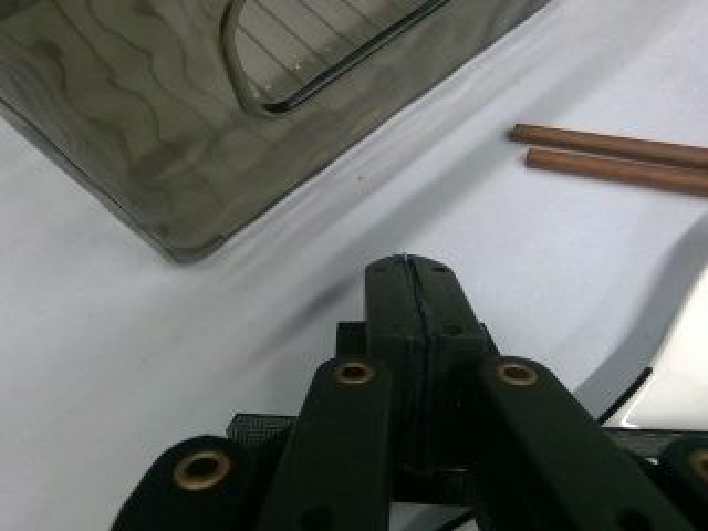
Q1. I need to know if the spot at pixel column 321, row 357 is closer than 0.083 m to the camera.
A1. No.

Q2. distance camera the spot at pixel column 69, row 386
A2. About 0.118 m.

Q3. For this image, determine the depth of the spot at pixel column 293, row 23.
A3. About 0.154 m.

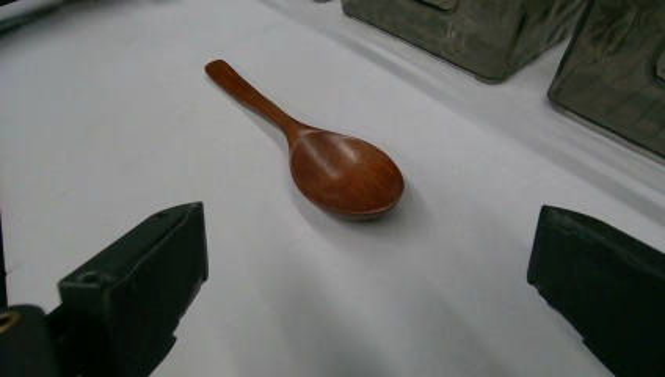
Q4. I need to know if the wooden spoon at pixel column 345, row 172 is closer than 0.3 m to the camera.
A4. Yes.

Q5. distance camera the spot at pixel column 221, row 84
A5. About 0.229 m.

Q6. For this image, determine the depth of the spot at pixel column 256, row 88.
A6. About 0.228 m.

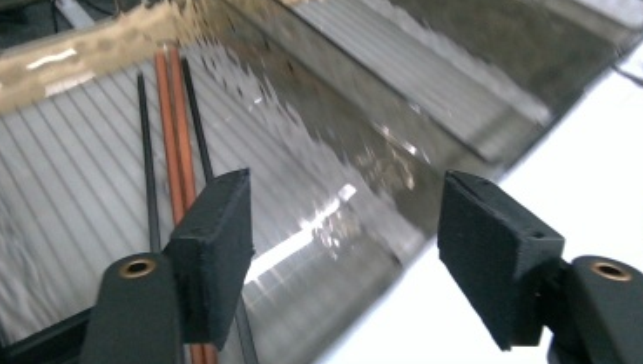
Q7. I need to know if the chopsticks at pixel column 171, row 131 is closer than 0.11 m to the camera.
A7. No.

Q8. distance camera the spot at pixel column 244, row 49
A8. About 0.229 m.

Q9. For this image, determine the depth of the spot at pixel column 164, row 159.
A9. About 0.237 m.

